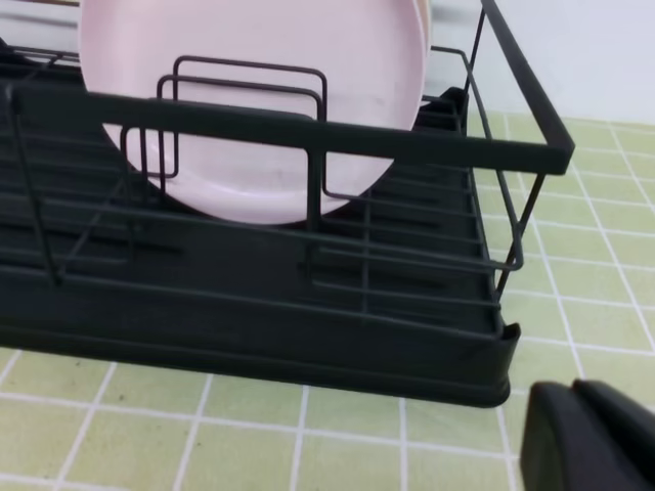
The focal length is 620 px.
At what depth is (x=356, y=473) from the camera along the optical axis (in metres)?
0.278

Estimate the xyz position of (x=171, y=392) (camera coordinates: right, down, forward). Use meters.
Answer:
(-0.070, 0.062, 0.301)

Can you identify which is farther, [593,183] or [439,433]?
[593,183]

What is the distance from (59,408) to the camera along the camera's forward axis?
288 mm

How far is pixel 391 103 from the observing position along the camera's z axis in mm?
363

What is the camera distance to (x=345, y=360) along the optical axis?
0.312m

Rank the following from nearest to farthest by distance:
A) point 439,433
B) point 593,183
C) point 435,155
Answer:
point 435,155
point 439,433
point 593,183

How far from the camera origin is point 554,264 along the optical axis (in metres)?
0.411

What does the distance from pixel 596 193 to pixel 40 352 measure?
1.333 ft

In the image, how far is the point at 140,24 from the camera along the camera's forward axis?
35.4 cm

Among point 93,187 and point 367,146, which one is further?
point 93,187

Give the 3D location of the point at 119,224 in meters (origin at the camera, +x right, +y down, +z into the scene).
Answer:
(-0.120, -0.024, 0.380)

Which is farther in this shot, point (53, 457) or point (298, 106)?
point (298, 106)

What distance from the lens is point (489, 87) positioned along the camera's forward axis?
1.872ft

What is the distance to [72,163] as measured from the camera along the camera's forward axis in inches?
16.78

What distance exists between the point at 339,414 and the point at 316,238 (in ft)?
0.300

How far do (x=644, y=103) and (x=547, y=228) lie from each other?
22.3cm

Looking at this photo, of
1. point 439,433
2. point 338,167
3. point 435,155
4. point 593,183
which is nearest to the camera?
point 435,155

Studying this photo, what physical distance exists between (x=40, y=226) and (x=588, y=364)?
0.953ft

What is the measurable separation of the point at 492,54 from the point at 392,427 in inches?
15.03

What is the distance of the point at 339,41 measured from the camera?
0.352 m

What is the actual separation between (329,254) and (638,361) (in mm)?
185

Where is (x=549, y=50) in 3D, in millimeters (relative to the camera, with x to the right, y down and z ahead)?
(200, -184, 541)
